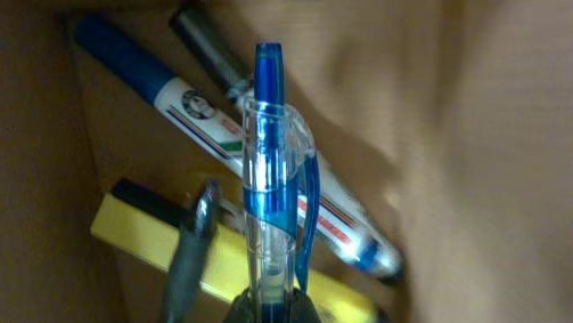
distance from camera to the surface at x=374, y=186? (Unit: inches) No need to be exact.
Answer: Around 7 in
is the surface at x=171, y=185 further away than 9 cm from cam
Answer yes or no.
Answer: Yes
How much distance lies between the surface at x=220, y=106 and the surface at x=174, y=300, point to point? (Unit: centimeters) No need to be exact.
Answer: Around 8 cm
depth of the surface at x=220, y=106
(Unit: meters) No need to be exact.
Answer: Around 0.16 m
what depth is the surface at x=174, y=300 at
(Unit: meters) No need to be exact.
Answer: Around 0.13 m
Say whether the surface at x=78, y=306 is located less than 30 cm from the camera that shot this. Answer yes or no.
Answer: Yes
